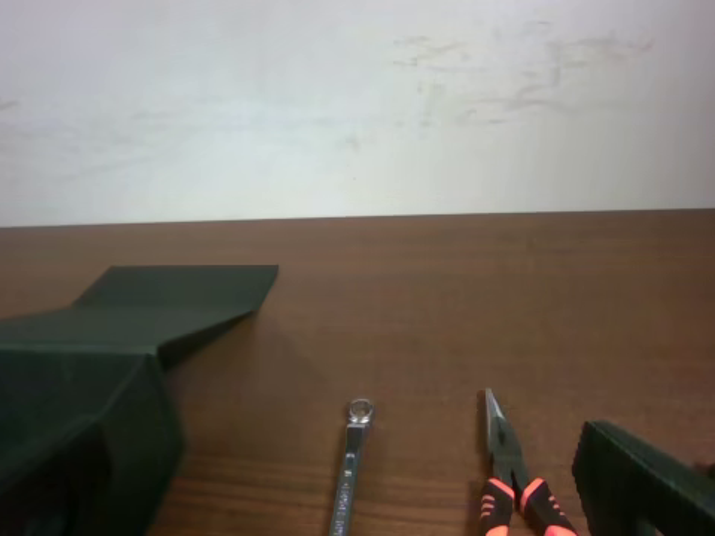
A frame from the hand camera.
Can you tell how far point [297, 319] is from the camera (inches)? Point [297, 319] sits about 17.3in away.
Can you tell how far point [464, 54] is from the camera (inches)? Point [464, 54] sits about 21.1in away.
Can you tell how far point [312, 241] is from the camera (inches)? Point [312, 241] sits about 23.0in away.
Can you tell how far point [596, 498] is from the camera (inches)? Point [596, 498] sits about 3.5in away.
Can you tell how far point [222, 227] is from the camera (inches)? Point [222, 227] sits about 25.4in away.
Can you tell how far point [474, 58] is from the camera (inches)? Point [474, 58] sits about 21.2in away.
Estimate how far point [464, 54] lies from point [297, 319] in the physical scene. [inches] Roughly 13.6in in a straight line.
